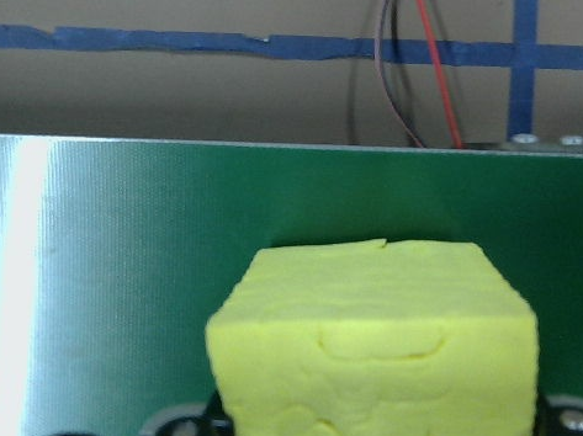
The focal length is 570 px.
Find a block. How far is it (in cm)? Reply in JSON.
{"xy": [375, 344], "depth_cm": 11.2}
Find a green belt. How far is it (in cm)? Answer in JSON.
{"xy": [300, 219], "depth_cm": 16.8}
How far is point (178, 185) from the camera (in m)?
0.167
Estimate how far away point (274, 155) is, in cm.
16.9
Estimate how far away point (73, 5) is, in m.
0.239
